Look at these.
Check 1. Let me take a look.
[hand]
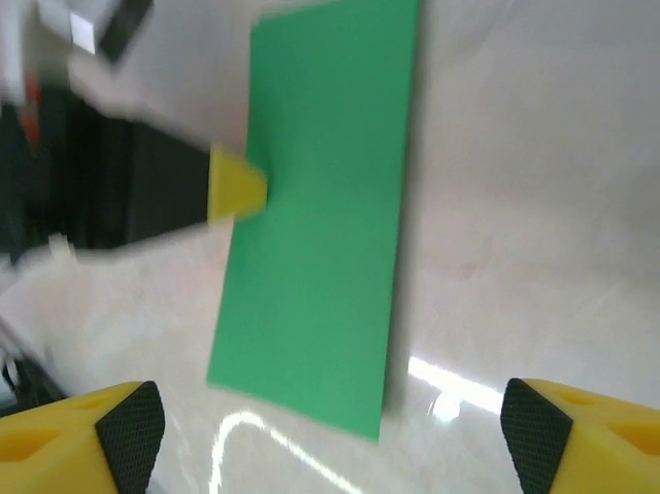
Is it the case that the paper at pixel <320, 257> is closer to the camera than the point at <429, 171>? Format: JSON {"answer": false}
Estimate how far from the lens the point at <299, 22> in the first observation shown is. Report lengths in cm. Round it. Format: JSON {"answer_cm": 19}
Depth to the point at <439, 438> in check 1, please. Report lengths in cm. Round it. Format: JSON {"answer_cm": 17}
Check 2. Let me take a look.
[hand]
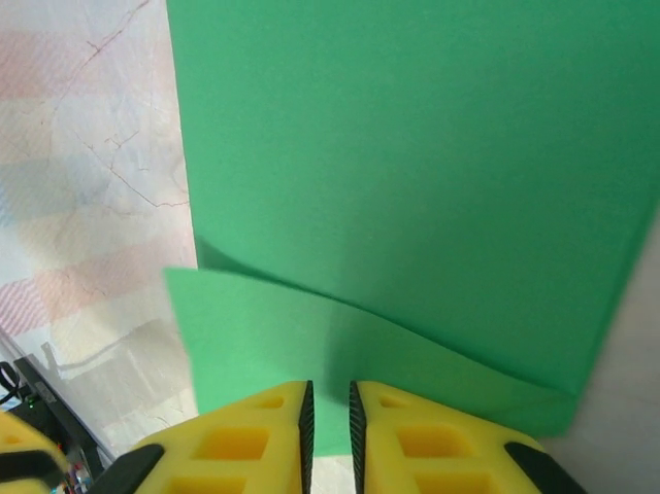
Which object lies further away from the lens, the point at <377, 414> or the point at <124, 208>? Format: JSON {"answer": "point at <124, 208>"}
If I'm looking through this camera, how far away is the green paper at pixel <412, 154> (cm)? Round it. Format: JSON {"answer_cm": 7}
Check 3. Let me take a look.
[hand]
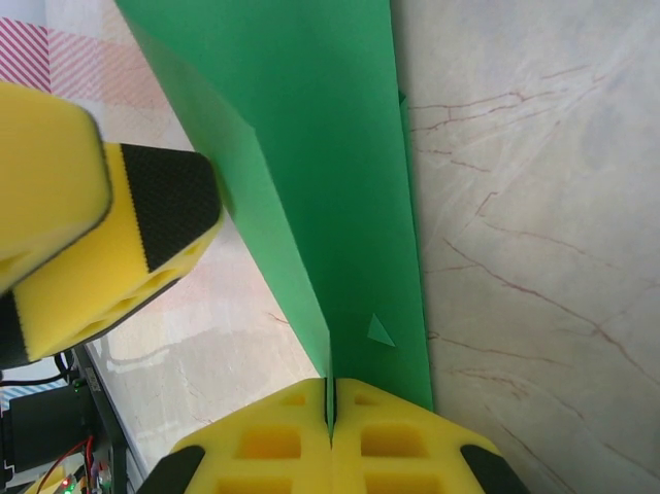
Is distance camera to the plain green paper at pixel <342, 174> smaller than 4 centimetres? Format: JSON {"answer": false}
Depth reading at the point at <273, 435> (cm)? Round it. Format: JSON {"answer_cm": 7}
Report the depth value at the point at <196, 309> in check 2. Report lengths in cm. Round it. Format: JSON {"answer_cm": 13}
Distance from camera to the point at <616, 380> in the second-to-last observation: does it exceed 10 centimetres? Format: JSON {"answer": false}
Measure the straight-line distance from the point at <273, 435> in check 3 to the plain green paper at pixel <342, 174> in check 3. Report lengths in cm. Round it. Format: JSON {"answer_cm": 5}
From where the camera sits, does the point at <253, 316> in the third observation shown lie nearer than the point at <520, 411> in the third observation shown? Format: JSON {"answer": false}
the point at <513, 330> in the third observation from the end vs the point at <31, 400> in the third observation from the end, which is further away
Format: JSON {"answer": "point at <31, 400> in the third observation from the end"}
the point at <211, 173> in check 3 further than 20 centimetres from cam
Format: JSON {"answer": false}
